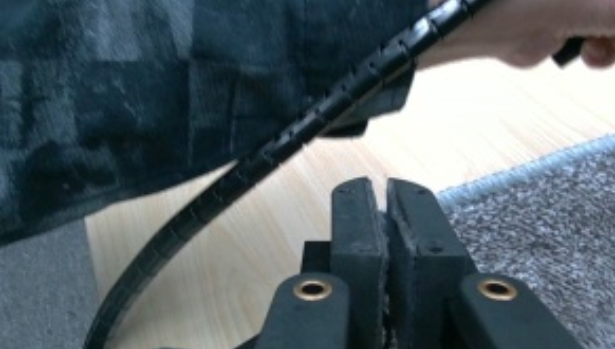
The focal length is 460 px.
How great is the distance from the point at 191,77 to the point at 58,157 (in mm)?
50

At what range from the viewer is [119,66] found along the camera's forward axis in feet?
0.47

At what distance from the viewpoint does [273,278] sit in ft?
0.85

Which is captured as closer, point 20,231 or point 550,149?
point 20,231

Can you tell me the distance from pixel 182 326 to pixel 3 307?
3.686 feet

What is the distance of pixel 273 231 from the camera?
285mm

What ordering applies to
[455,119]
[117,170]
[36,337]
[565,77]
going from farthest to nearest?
1. [36,337]
2. [565,77]
3. [455,119]
4. [117,170]

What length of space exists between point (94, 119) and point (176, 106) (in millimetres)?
25

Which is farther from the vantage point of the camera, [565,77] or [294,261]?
[565,77]

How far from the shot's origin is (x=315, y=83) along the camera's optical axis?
15.6cm

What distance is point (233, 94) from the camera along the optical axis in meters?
0.15

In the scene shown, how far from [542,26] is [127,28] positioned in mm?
140

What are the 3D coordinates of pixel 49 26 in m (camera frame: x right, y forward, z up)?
(-0.075, 0.139, 0.043)

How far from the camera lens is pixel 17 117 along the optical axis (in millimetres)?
144

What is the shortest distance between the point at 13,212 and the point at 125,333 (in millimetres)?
104

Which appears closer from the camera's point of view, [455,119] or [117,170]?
[117,170]

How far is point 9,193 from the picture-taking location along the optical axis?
0.15 meters

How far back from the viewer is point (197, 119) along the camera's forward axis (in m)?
0.15

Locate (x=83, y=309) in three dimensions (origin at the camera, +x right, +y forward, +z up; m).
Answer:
(-0.528, 1.113, -0.321)

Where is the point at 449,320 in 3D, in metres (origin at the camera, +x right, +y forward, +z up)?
(0.023, 0.074, -0.024)

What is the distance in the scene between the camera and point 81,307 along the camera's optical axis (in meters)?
1.12

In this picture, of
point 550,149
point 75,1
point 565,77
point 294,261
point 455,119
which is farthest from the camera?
point 565,77

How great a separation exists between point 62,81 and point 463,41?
0.13m
